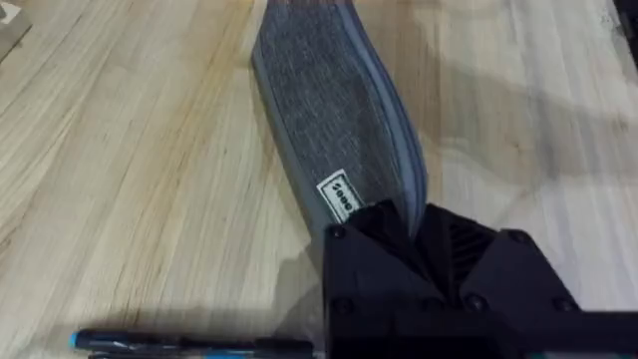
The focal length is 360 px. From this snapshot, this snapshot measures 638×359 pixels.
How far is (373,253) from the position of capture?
0.127 metres

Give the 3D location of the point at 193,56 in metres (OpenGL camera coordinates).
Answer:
(-0.098, 0.102, -0.292)

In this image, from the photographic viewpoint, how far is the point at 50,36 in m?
0.273

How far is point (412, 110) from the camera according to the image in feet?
1.040

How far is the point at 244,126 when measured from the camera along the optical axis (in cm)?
27.5

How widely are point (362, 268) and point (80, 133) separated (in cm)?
22.5

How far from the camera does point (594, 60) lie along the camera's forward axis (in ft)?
1.321

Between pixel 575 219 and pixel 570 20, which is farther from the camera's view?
pixel 570 20

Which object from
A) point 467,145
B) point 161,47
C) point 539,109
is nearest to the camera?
point 161,47

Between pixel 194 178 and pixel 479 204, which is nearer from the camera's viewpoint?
pixel 194 178

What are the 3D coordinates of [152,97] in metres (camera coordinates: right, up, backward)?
(-0.122, 0.064, -0.269)

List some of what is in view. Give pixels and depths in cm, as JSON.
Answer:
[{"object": "thin black pen", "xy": [190, 342], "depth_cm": 20.2}, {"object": "bag", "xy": [334, 120], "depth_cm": 21.4}]

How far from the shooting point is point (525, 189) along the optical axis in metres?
0.306

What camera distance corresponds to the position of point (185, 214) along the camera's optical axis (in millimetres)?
238

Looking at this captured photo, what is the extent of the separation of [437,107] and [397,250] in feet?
0.757

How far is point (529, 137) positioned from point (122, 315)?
1.155 feet

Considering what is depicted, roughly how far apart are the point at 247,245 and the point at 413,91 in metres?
0.201

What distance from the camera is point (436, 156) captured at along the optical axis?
0.989ft
